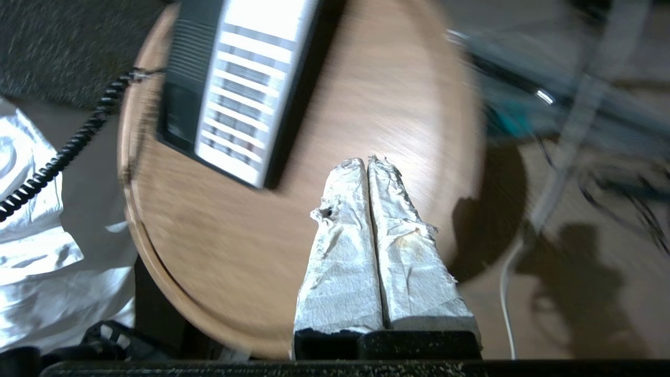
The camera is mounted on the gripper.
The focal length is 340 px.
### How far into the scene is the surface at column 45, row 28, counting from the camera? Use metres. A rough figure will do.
I'd say 0.54 metres.

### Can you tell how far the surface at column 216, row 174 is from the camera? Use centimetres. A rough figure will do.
Roughly 35 centimetres from the viewpoint.

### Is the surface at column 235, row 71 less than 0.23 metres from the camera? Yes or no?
No

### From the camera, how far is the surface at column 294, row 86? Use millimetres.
Depth: 276 millimetres.

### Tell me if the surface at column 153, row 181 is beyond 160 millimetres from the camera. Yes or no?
Yes

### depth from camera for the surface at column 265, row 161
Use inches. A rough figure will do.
Close to 12 inches.

